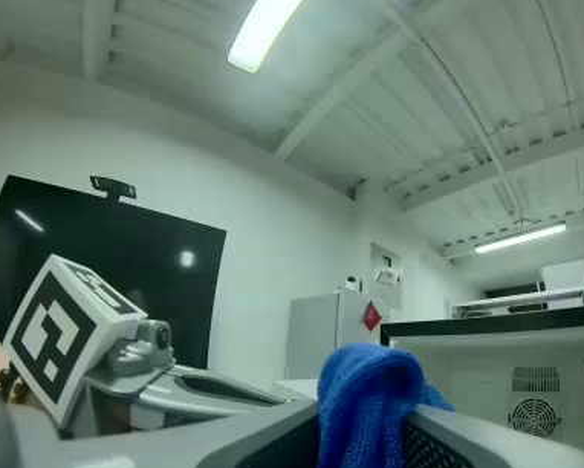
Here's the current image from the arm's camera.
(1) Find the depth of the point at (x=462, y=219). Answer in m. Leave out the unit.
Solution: 2.66
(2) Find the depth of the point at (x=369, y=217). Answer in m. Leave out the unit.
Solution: 2.30
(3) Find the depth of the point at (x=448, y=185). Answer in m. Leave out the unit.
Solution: 2.13
